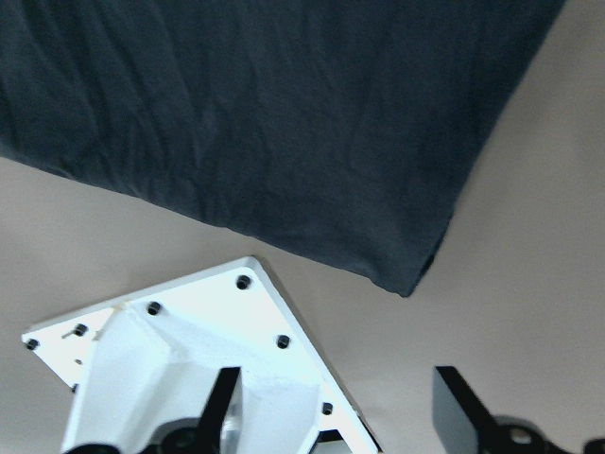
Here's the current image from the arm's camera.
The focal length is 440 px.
### What's the straight distance from point (506, 268) over to point (440, 219)?
Options: 63 mm | 155 mm | 99 mm
63 mm

### Point (189, 369) farther than point (506, 268) by?
Options: 83 mm | 135 mm
83 mm

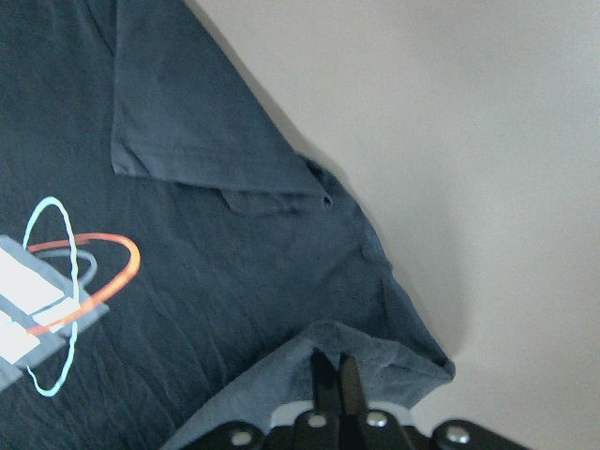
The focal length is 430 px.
### What's the straight distance from point (233, 251) over to point (228, 92)?
Options: 57 mm | 121 mm | 27 mm | 13 mm
121 mm

### Point (102, 87) farther than point (344, 356) by?
Options: 196 mm | 101 mm
196 mm

